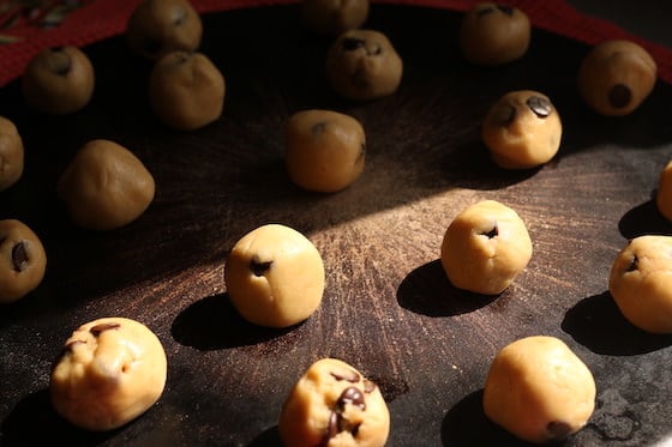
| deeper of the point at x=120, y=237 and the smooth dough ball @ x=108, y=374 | The point at x=120, y=237 |
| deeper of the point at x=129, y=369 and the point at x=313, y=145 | The point at x=313, y=145 |
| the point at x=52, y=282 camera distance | 16.1 in |
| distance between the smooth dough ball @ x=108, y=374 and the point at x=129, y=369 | 0.2 in |
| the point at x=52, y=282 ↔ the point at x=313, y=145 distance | 3.5 in |
